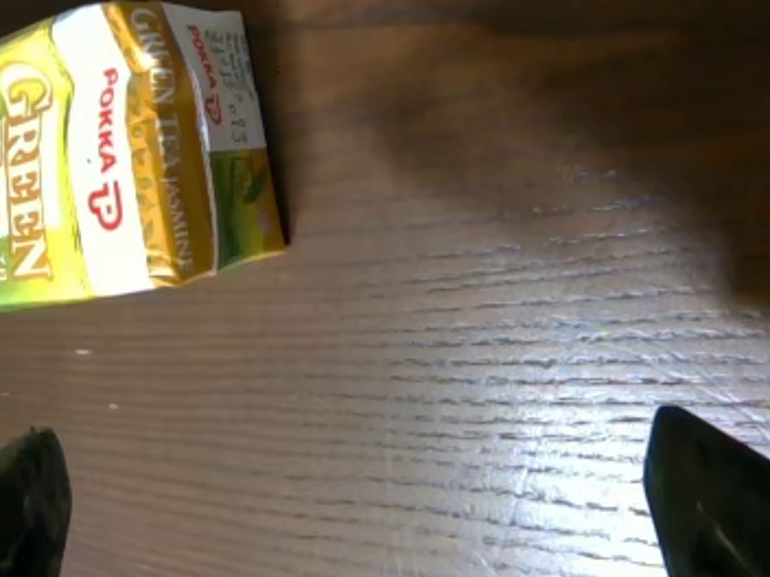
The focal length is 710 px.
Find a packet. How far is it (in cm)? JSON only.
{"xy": [42, 178], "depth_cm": 14.5}
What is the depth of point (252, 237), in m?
0.15
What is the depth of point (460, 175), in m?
0.14
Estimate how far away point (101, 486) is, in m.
0.21
